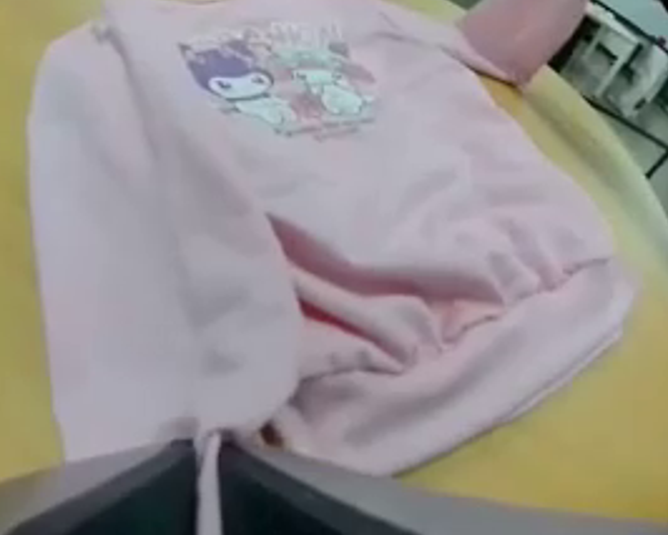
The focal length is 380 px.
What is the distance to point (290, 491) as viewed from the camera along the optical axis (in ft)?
0.267

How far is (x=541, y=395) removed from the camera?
0.193 metres

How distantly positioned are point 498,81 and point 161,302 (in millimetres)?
480

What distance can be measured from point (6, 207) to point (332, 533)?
0.708 feet

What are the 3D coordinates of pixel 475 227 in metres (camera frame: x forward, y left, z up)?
(0.240, -0.088, 0.024)

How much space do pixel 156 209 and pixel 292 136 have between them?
11.7 cm

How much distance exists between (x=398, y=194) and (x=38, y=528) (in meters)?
0.232

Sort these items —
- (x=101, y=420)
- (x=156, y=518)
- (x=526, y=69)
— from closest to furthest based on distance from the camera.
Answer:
(x=156, y=518) < (x=101, y=420) < (x=526, y=69)

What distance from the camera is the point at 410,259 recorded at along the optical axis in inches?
7.38

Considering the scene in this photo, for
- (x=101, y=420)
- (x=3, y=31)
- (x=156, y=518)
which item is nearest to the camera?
(x=156, y=518)

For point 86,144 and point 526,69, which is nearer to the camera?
point 86,144

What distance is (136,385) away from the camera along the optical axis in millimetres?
127

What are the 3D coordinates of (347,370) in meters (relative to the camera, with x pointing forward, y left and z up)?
(0.149, -0.006, -0.040)

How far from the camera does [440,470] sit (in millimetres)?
160

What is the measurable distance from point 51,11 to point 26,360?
16.11 inches

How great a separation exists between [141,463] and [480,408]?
14.3 centimetres

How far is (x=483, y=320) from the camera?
19.0 centimetres

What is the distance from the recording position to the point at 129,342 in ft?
0.442

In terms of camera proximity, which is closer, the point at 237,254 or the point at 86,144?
the point at 237,254

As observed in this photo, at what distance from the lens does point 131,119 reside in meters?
0.191

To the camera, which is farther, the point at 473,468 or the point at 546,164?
the point at 546,164

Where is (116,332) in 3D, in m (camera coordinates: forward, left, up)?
(0.135, 0.087, -0.028)

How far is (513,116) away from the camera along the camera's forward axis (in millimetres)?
398
